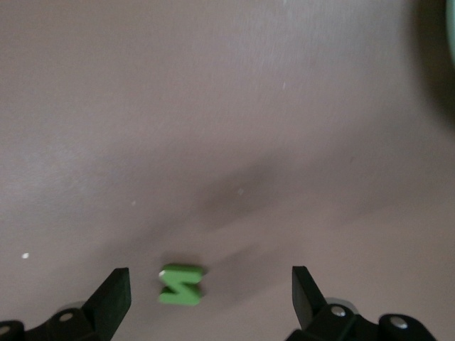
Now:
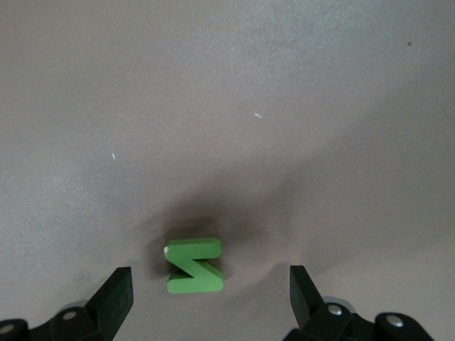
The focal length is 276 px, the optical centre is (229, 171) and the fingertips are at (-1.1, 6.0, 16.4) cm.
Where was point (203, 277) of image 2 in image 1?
[185, 295]
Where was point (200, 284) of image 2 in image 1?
[182, 299]
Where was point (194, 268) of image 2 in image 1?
[180, 288]
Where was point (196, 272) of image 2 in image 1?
[181, 291]
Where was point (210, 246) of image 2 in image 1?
[194, 274]
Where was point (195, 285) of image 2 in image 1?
[179, 299]
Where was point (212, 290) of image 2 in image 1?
[190, 305]
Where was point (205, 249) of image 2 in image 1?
[189, 277]
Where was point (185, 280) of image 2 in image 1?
[172, 295]
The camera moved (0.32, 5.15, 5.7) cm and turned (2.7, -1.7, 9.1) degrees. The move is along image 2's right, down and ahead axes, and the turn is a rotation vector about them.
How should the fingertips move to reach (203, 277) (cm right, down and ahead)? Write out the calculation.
Same point in image 1: (185, 295)
Lens distortion: small
Corrected for the turn = (185, 295) rotated by (-2.7, 1.7, -9.1) degrees = (214, 315)
Disparity in y = 315 - 277 = 38 px
Pixels from centre = 315 - 171 = 144 px
Depth = (focal length * move down - pixels from centre * move ahead) / disparity = (276 * 5.15 - 144 * 5.7) / 38 = (1421.4 - 820.8) / 38 = 600.6 / 38 = 15.8 cm
Right of the camera = (x - centre x) * depth / focal length = (203 - 229) * 15.8 / 276 = -1.5 cm
Down from the camera = (y - centre y) * depth / focal length = (277 - 171) * 15.8 / 276 = 6.1 cm
Offset = (right, down, depth) - fingertips = (-1.5, 6.1, 15.8) - (-1.1, 6.0, 16.4) = (-0.4, 0.1, -0.6) cm
Is that point where the fingertips would close? yes
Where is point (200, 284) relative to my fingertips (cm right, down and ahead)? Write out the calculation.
Same point in image 1: (182, 299)
Lens distortion: small
Corrected for the turn = (182, 299) rotated by (-2.7, 1.7, -9.1) degrees = (212, 320)
Disparity in y = 320 - 284 = 36 px
Pixels from centre = 320 - 171 = 149 px
Depth = (focal length * move down - pixels from centre * move ahead) / disparity = (276 * 5.15 - 149 * 5.7) / 36 = (1421.4 - 849.3) / 36 = 572.1 / 36 = 15.9 cm
Right of the camera = (x - centre x) * depth / focal length = (200 - 229) * 15.9 / 276 = -1.7 cm
Down from the camera = (y - centre y) * depth / focal length = (284 - 171) * 15.9 / 276 = 6.5 cm
Offset = (right, down, depth) - fingertips = (-1.7, 6.5, 15.9) - (-1.1, 6.0, 16.4) = (-0.6, 0.5, -0.5) cm
Is that point where the fingertips would close? yes
